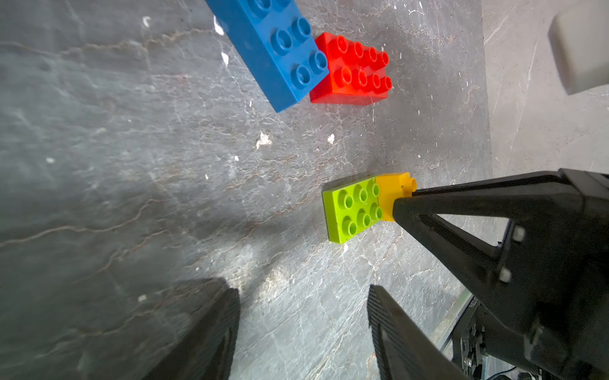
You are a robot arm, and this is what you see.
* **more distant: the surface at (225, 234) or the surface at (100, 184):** The surface at (225, 234)
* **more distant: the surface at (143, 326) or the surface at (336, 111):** The surface at (336, 111)
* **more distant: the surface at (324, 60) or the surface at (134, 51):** The surface at (324, 60)
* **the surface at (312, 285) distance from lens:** 12.7 cm
